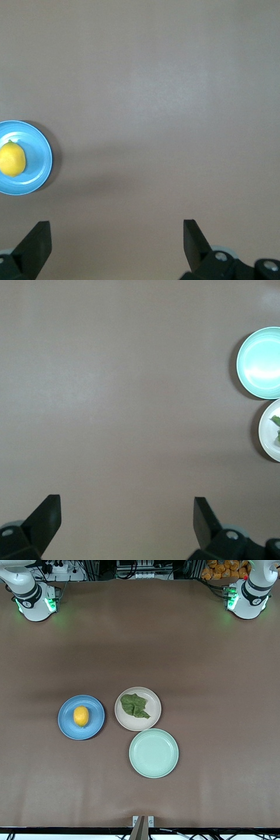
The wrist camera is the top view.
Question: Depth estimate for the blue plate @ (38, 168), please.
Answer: The blue plate @ (38, 168) sits about 592 mm away.

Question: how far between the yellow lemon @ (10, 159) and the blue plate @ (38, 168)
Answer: Straight line: 77 mm.

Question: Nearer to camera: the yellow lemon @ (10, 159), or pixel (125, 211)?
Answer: Pretty sure it's the yellow lemon @ (10, 159).

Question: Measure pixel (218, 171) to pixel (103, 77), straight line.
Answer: Looks like 398 mm.

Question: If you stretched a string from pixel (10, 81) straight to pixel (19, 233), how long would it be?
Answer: It comes to 420 mm.

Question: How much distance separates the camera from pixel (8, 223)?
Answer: 616 mm or so.

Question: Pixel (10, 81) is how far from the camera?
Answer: Close to 578 mm.

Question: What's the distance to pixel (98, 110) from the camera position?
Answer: Maybe 592 mm.

